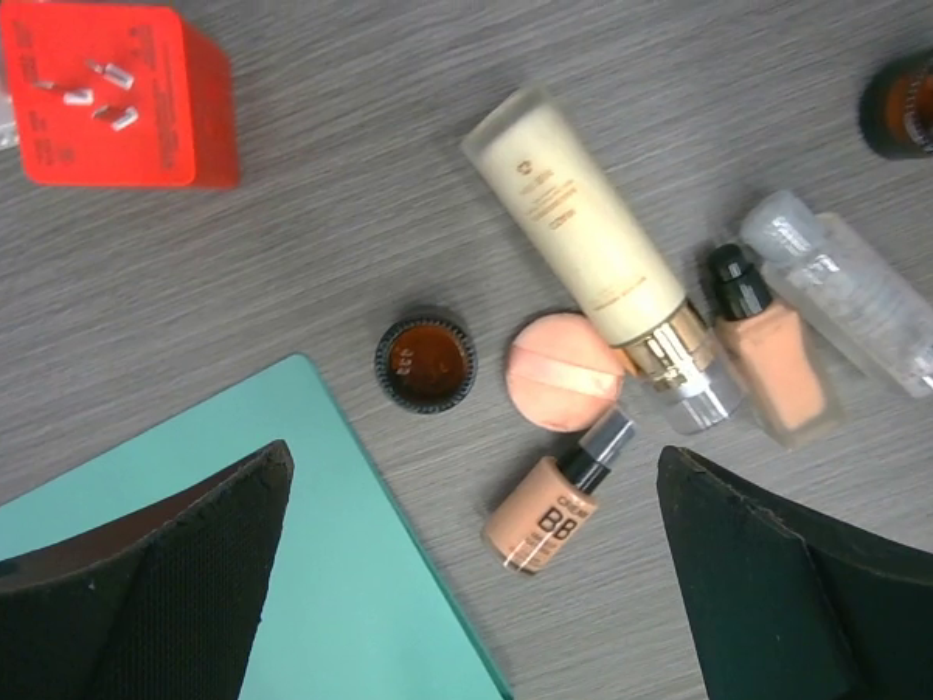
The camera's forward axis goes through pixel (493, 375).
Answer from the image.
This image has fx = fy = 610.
To reach the small amber jar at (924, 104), what x, y, z offset in centimetres should be added to the fingertip position? Axes are the camera's: x right, y down, z forward. -> 18.7, -13.4, 10.8
Write the position of the pink round compact relative to the camera as x, y, z, in centimetres, using the axes x right, y down, z forward. -> 3.3, -0.2, 29.5
